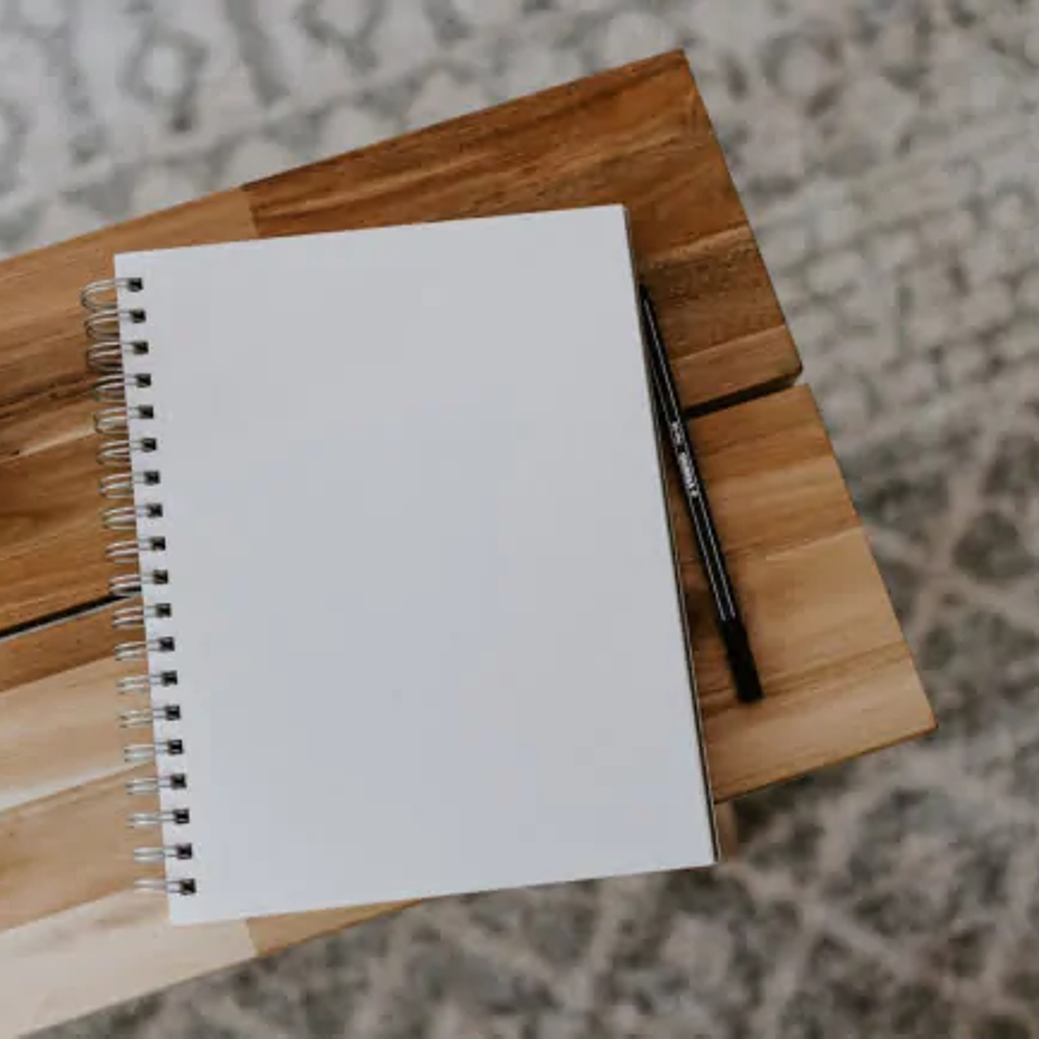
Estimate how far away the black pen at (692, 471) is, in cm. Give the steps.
Edges: (639, 294), (752, 703)
Physical size parallel to the image plane ≈ 20.0 cm
Apparent size = √((752 − 639)² + (703 − 294)²) = 424 px
Focal length ≈ 1390 px
Depth = focal length × physical size / apparent size = 1390 × 20.0 / 424 = 65.6 cm
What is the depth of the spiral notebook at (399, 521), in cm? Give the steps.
Edges: (367, 227), (440, 896)
Physical size parallel to the image plane ≈ 30.3 cm
Apparent size = √((440 − 367)² + (896 − 227)²) = 673 px
Depth = focal length × physical size / apparent size = 1390 × 30.3 / 673 = 62.6 cm
